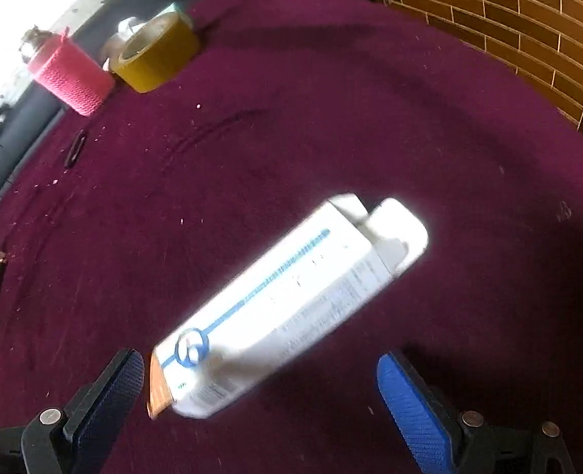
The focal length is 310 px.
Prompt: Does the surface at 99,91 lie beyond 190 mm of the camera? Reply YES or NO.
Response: YES

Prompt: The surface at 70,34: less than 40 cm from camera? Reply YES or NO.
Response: NO

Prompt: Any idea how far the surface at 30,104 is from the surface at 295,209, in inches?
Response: 61.2 in

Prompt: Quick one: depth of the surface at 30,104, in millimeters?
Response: 973 mm

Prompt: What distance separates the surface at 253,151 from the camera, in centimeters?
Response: 20.4 cm

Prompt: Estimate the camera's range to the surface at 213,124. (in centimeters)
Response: 23.7 cm

